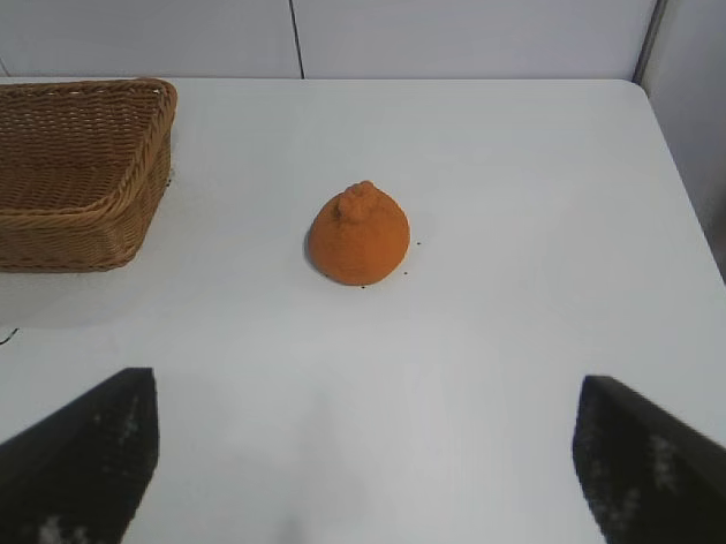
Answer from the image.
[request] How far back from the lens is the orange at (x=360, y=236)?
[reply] 45.4 centimeters.
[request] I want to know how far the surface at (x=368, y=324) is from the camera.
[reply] 44.5 centimeters.
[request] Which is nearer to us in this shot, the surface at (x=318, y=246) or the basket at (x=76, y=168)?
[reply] The surface at (x=318, y=246).
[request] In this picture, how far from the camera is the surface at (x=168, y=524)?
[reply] 34.9 centimeters.
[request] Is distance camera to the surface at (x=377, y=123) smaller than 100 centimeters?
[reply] Yes.
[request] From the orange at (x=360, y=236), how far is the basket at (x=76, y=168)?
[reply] 31.5 centimeters.
